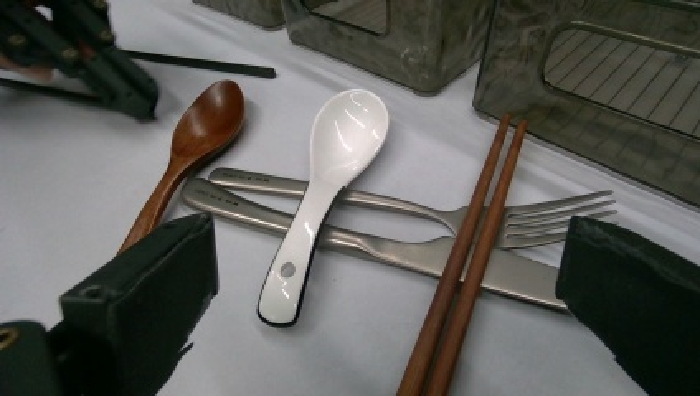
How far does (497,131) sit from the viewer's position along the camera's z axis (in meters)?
0.19

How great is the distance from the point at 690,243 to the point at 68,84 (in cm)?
41.7

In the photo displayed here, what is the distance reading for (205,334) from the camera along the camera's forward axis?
141 mm

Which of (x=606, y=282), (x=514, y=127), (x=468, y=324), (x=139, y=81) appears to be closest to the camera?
(x=606, y=282)

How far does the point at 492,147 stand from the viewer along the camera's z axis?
0.598ft

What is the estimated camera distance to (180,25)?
1.170 feet

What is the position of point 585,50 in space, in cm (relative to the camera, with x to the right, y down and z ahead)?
(16.2, -10.2, 24.5)

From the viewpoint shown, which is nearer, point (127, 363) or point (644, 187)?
point (127, 363)

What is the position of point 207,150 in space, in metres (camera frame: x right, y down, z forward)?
(-0.080, -0.026, 0.202)

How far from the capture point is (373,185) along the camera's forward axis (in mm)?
186

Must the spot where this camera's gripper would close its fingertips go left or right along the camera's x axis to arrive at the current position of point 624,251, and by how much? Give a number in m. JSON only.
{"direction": "right", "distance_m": 0.044}

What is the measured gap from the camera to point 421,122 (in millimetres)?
215

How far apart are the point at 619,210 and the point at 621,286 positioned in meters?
0.11

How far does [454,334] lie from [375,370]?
3.1 cm

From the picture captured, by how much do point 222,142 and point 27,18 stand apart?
0.13m

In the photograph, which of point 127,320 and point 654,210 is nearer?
point 127,320

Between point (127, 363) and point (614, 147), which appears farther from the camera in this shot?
point (614, 147)

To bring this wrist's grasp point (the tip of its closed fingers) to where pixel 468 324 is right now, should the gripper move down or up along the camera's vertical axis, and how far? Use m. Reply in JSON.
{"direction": "down", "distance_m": 0.039}

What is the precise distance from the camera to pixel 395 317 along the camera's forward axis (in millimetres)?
139

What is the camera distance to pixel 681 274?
2.40 inches

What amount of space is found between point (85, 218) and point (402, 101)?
195 mm

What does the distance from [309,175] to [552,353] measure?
0.13 meters

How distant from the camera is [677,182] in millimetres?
155

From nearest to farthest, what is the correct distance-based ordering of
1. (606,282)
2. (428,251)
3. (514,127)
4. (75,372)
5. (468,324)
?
(75,372) < (606,282) < (468,324) < (428,251) < (514,127)

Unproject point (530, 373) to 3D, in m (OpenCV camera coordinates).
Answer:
(0.061, 0.059, 0.119)

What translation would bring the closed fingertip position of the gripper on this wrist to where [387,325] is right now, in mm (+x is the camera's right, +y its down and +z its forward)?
(5, 42, 24)

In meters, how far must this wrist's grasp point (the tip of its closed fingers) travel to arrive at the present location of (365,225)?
0.06
